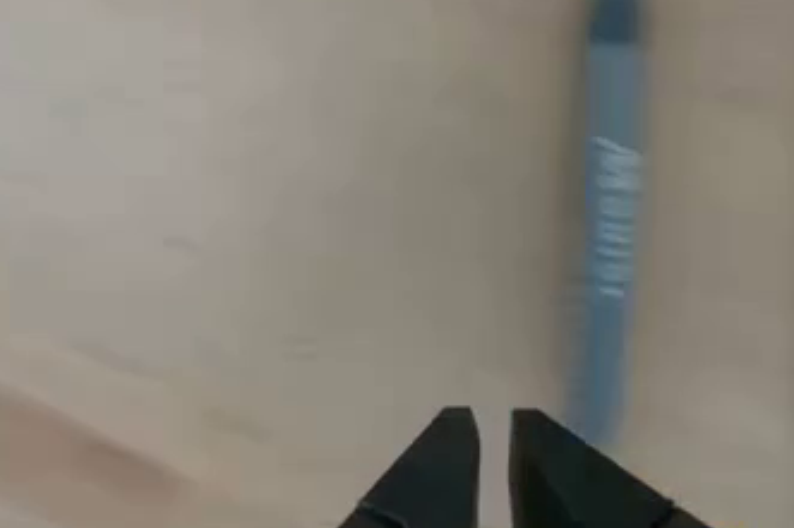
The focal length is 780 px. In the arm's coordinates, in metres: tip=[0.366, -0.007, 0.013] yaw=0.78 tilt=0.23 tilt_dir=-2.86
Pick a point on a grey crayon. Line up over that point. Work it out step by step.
Grey crayon: pixel (608, 250)
Spot straight below the gripper: (514, 388)
Offset right in the picture ≈ 0.013 m
Offset up in the picture ≈ 0.023 m
Picture right, in the arm's axes = (cos(yaw), sin(yaw)) = (cos(0.78), sin(0.78)) = (0.711, 0.703)
Picture up, in the arm's axes = (-sin(yaw), cos(yaw)) = (-0.703, 0.711)
Move = offset right × picture right + offset up × picture up = 0.013 × (0.711, 0.703) + 0.023 × (-0.703, 0.711) = (-0.007, 0.025) m
Goal = tip + move = (0.366, -0.007) + (-0.007, 0.025) = (0.359, 0.018) m
Length of the move = √((-0.007)² + 0.025²) = 0.026 m
Lined up before moving (within 0.02 m)? 0.026 ≥ 0.02, so no
